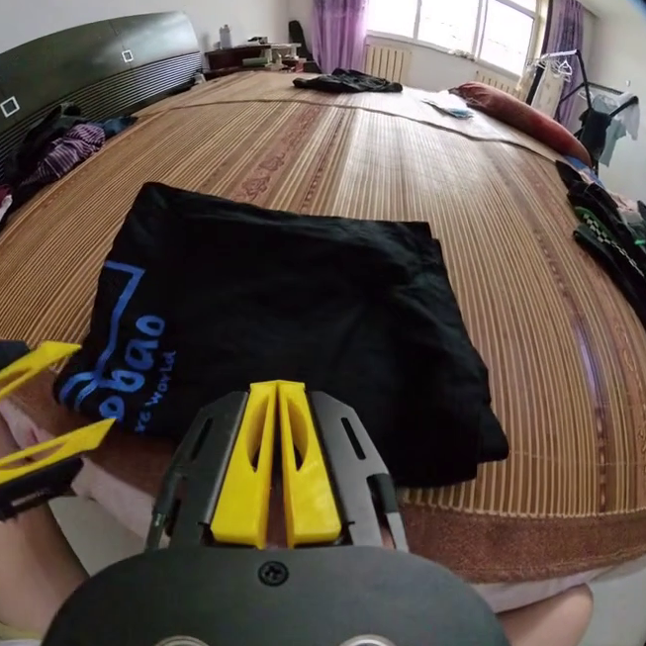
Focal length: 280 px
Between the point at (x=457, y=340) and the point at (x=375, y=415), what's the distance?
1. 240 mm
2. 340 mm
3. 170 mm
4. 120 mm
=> 4
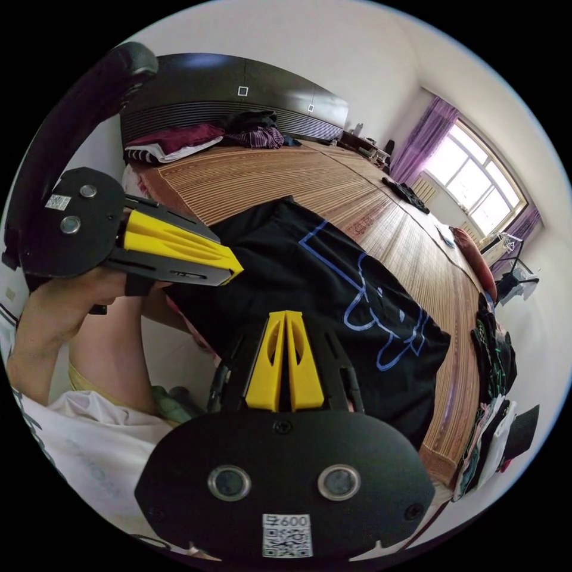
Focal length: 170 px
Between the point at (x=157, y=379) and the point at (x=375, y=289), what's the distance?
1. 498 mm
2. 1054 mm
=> 2
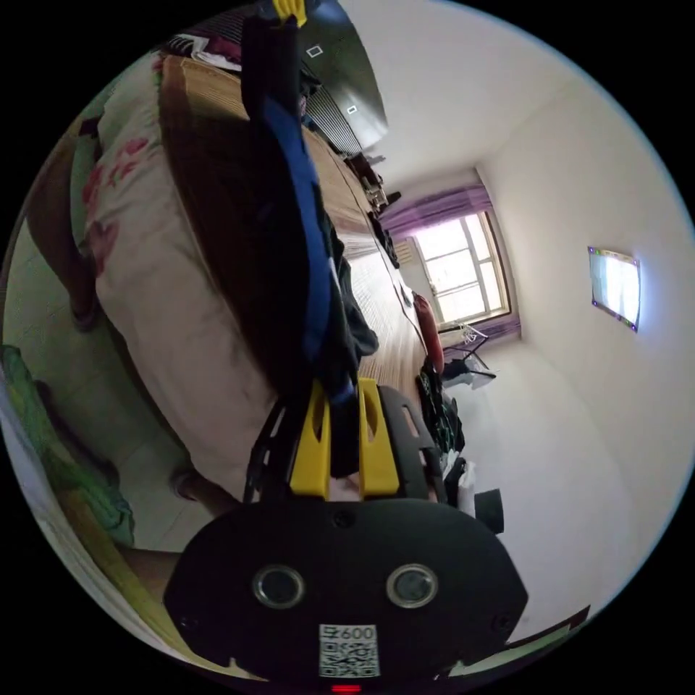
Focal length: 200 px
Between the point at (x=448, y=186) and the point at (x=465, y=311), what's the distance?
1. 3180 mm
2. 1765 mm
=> 1
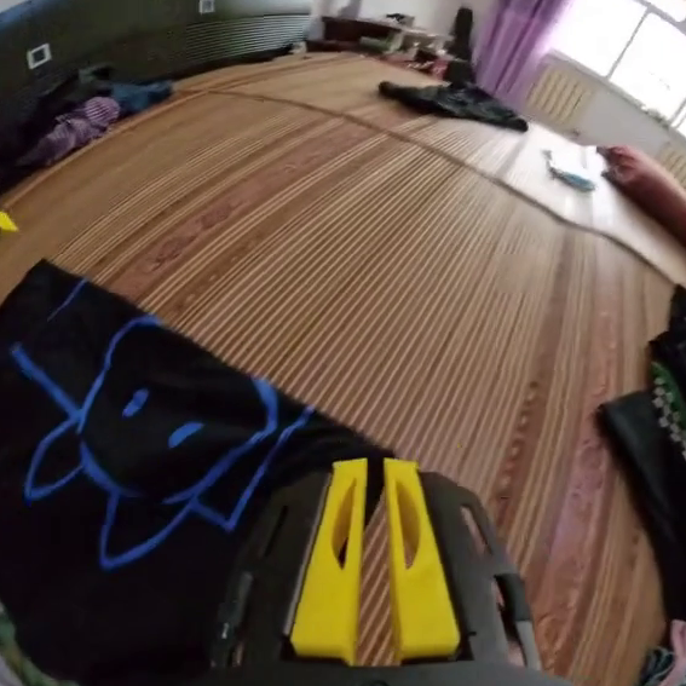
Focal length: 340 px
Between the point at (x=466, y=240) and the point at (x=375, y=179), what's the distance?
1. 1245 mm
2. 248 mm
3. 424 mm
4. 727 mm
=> 2
